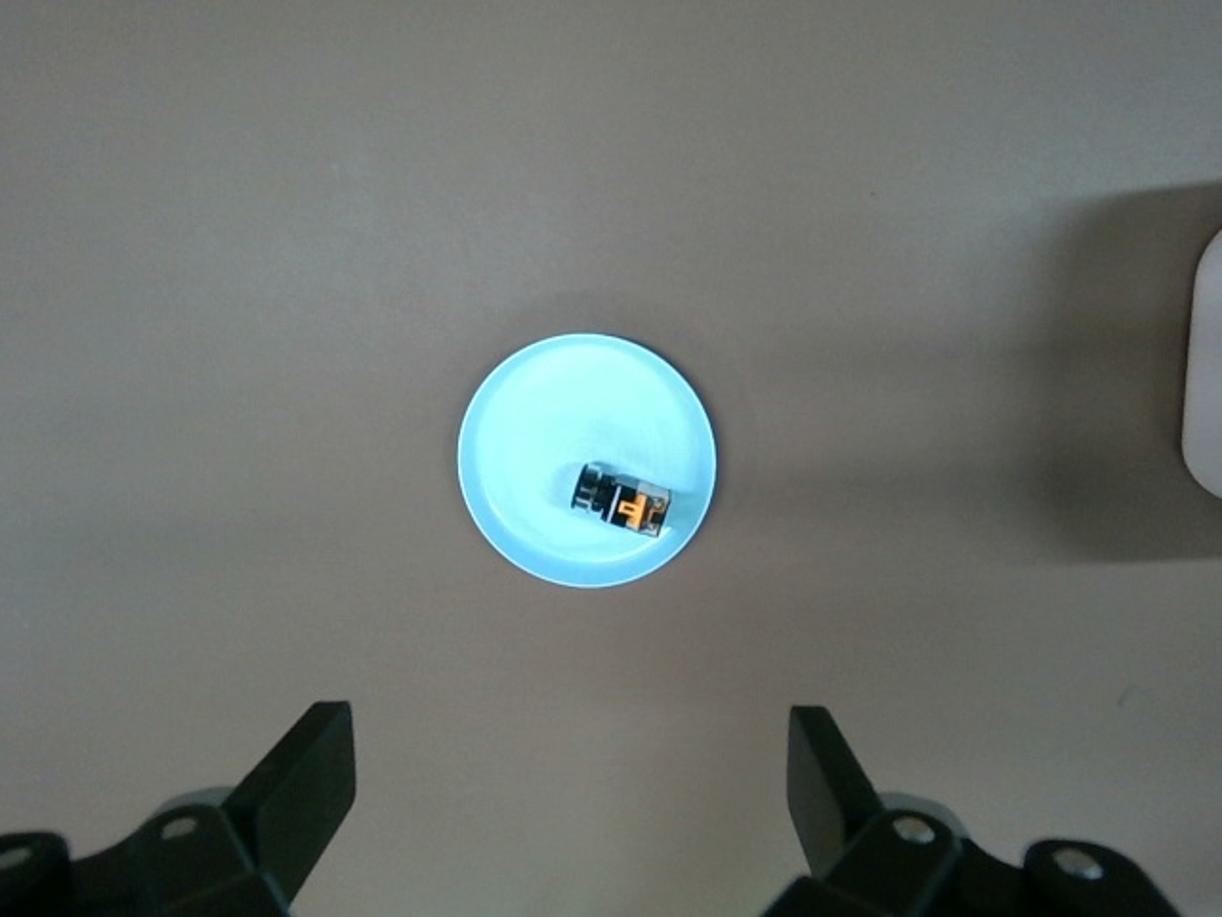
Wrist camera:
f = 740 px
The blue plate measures 0.185 m across.
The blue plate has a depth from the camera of 0.534 m.
